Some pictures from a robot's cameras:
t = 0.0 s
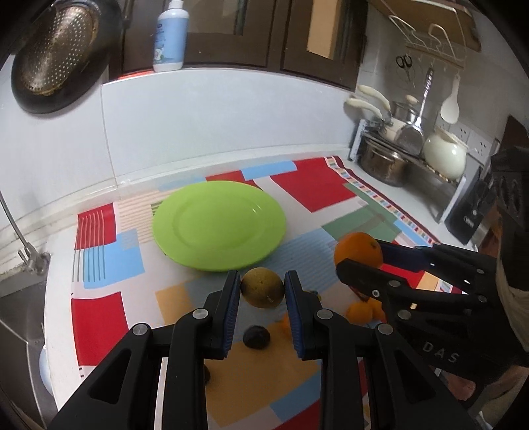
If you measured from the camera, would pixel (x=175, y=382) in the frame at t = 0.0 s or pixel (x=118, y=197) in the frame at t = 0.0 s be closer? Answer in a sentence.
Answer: Depth-wise, of pixel (x=175, y=382) in the frame at t = 0.0 s and pixel (x=118, y=197) in the frame at t = 0.0 s, the nearer is pixel (x=175, y=382) in the frame at t = 0.0 s.
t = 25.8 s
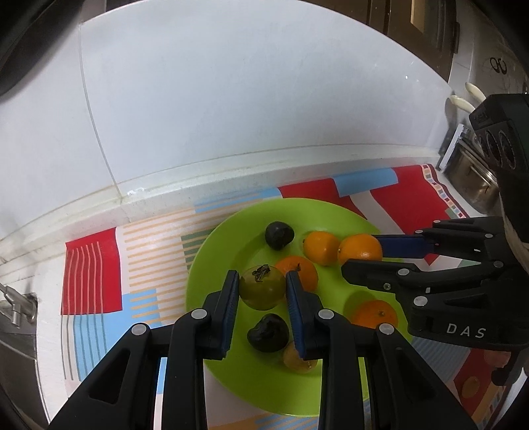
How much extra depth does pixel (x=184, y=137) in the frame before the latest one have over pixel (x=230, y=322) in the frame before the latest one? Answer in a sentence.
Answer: Compared with pixel (x=230, y=322) in the frame before the latest one, pixel (x=184, y=137) in the frame before the latest one is farther from the lens by 27 cm.
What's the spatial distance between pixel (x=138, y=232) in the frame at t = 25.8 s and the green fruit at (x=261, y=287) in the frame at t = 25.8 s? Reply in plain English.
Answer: Straight-line distance, pixel (x=138, y=232) in the frame at t = 25.8 s to the green fruit at (x=261, y=287) in the frame at t = 25.8 s: 17 cm.
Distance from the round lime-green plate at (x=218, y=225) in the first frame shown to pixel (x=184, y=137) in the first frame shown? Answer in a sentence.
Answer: Taking depth into account, pixel (x=184, y=137) in the first frame shown and the round lime-green plate at (x=218, y=225) in the first frame shown are 19 cm apart.
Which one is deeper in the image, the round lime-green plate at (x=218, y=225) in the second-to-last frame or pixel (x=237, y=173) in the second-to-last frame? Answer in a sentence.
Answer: Between pixel (x=237, y=173) in the second-to-last frame and the round lime-green plate at (x=218, y=225) in the second-to-last frame, the one lying at greater depth is pixel (x=237, y=173) in the second-to-last frame.
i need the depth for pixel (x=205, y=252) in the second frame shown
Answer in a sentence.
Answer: The distance between the lens and pixel (x=205, y=252) in the second frame shown is 18 cm.
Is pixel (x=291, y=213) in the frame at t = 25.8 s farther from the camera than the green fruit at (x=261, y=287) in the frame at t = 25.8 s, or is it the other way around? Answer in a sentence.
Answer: Comparing the green fruit at (x=261, y=287) in the frame at t = 25.8 s and pixel (x=291, y=213) in the frame at t = 25.8 s, the more distant object is pixel (x=291, y=213) in the frame at t = 25.8 s.
